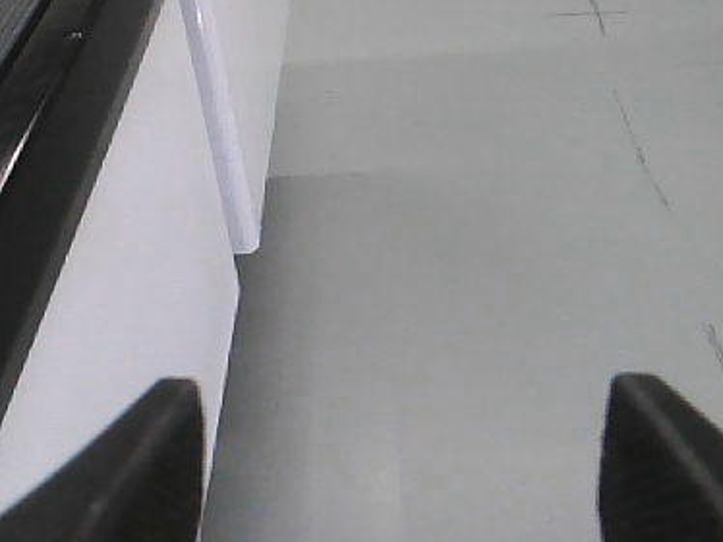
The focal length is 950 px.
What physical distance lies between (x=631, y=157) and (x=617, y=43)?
48.8cm

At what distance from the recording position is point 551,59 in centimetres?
219.5

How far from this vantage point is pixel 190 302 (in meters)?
0.914

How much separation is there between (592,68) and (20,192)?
1.849 metres

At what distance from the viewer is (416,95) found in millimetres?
2112

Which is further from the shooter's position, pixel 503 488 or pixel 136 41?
pixel 503 488

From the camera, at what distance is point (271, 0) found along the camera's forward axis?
4.935ft

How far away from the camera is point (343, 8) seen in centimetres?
247.2

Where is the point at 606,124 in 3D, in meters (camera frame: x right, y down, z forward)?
(0.514, -0.306, 1.969)

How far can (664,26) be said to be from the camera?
2.276 meters

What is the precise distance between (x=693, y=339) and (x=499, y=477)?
407 millimetres

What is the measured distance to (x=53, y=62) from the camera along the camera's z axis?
0.580 metres

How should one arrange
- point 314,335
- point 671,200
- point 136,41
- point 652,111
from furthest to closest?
point 652,111, point 671,200, point 314,335, point 136,41

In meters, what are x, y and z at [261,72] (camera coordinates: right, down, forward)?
(-0.144, -0.285, 1.365)

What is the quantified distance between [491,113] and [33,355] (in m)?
1.616

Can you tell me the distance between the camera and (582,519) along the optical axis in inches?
50.09

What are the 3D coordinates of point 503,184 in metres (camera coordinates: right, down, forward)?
(0.275, -0.166, 1.832)

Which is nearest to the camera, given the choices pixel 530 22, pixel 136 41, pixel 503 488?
pixel 136 41

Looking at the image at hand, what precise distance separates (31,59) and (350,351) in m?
0.996

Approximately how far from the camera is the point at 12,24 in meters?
0.631

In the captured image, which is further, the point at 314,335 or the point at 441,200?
the point at 441,200

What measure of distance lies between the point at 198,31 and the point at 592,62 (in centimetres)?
138.4

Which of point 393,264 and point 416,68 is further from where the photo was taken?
point 416,68
